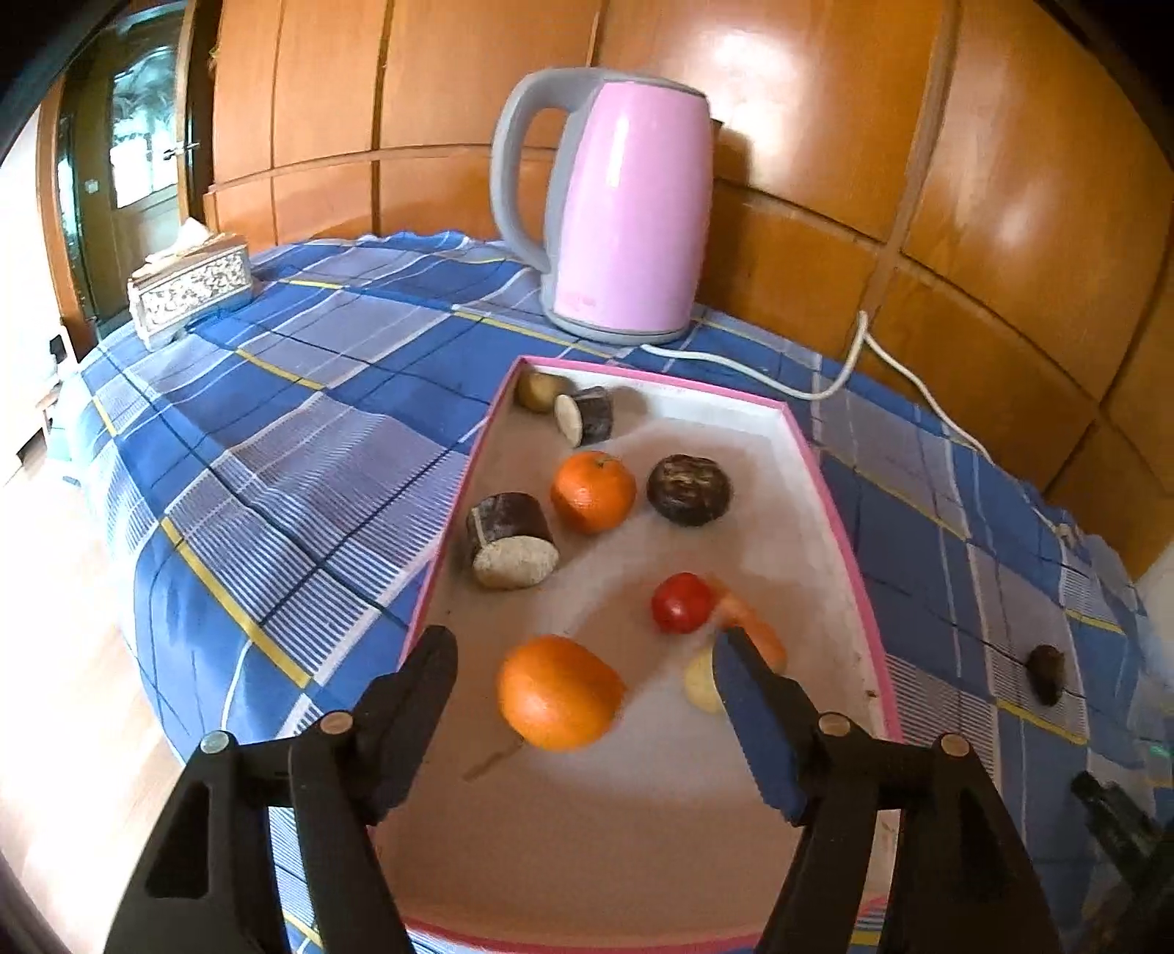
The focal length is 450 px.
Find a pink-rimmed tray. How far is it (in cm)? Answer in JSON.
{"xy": [642, 839], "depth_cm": 12.5}
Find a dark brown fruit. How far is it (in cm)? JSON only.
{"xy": [690, 492], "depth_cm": 21.8}
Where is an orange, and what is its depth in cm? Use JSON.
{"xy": [560, 697], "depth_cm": 12.2}
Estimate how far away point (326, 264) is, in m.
0.50
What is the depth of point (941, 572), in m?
0.25
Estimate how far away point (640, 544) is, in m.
0.22
